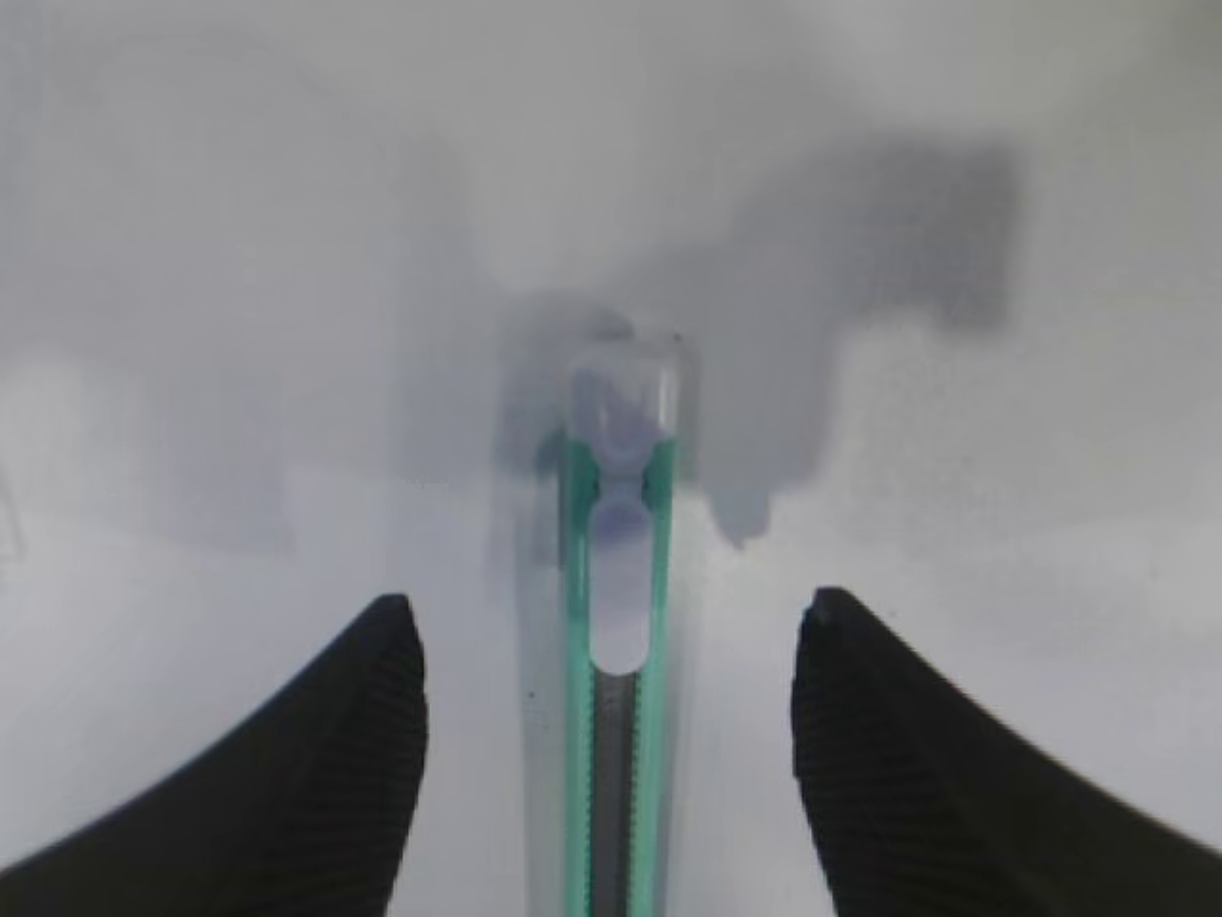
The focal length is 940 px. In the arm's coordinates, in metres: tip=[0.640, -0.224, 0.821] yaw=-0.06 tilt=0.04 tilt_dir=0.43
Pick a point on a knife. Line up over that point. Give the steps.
Knife: pixel (615, 631)
Where the gripper would land: (600, 566)
Offset right in the image ≈ 0.002 m
Offset up in the image ≈ -0.010 m
Image right, in the arm's axes = (cos(yaw), sin(yaw)) = (cos(-0.06), sin(-0.06)) = (0.998, -0.060)
Image up, in the arm's axes = (-sin(yaw), cos(yaw)) = (0.060, 0.998)
Move = offset right × image right + offset up × image up = 0.002 × (0.998, -0.060) + (-0.010) × (0.060, 0.998) = (0.001, -0.010) m
Target = tip + move = (0.640, -0.224) + (0.001, -0.010) = (0.641, -0.234) m
Distance to move = √(0.001² + (-0.010)²) = 0.010 m
Lined up before moving (within 0.02 m)? 0.010 < 0.02, so yes
